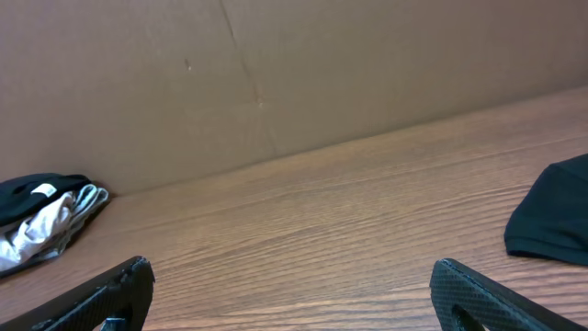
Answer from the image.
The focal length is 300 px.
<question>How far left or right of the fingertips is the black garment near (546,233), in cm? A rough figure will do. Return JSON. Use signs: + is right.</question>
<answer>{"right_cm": 24}</answer>
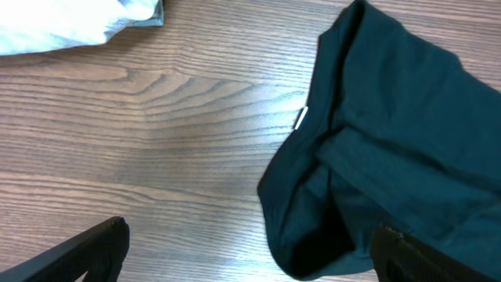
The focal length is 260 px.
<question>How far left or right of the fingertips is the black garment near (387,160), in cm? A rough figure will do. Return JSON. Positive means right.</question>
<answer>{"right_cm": 15}</answer>
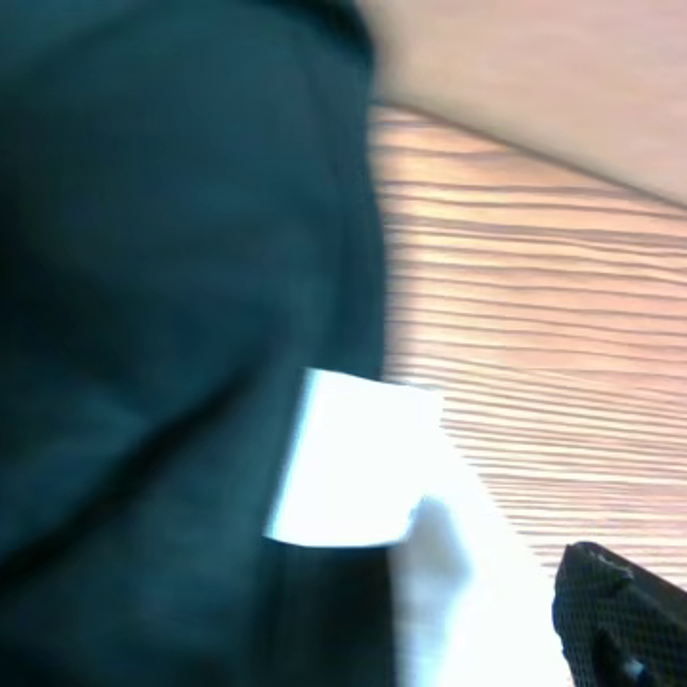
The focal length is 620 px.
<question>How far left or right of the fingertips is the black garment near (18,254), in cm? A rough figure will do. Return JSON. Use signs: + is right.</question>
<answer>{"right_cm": -6}</answer>
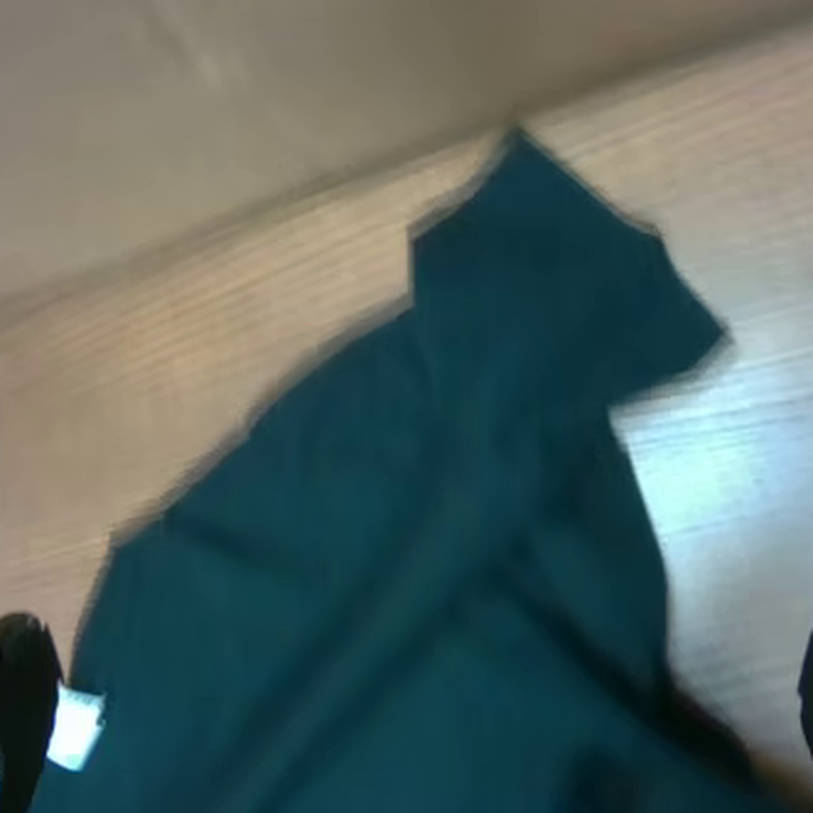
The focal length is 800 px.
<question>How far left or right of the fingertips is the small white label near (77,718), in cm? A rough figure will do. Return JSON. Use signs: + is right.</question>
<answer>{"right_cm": -18}</answer>
